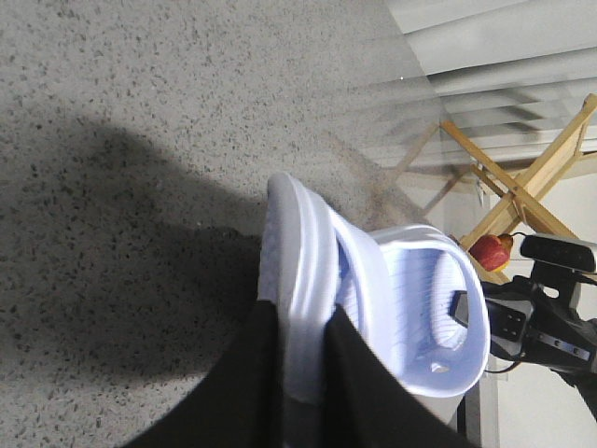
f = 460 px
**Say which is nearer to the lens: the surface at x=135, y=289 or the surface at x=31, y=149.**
The nearer to the camera, of the surface at x=135, y=289 and the surface at x=31, y=149, is the surface at x=31, y=149.

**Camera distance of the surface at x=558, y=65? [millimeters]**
The surface at x=558, y=65 sits 808 mm from the camera.

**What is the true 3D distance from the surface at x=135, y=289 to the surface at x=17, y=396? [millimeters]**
The direct distance between the surface at x=135, y=289 and the surface at x=17, y=396 works out to 60 mm.

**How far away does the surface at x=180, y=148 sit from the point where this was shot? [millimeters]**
Along the camera's viewing axis, the surface at x=180, y=148 is 238 mm out.

